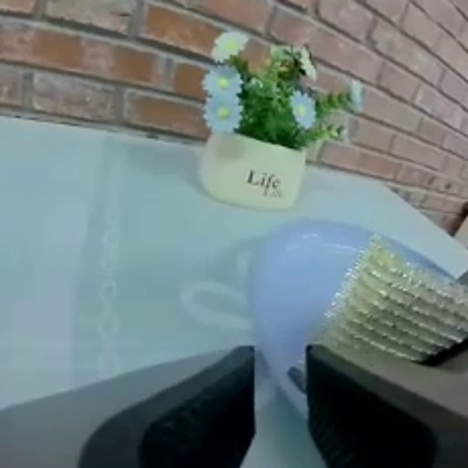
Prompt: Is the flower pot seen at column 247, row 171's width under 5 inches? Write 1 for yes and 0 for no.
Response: 1

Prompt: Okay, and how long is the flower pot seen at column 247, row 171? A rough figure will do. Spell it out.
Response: Five inches.

